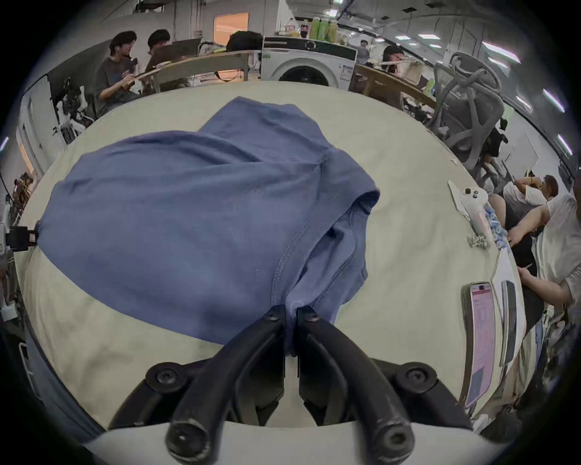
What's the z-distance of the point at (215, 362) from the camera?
around 57 millimetres
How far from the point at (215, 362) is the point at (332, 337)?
around 55 millimetres
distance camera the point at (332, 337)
around 69 millimetres
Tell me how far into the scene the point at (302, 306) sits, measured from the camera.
around 100 millimetres
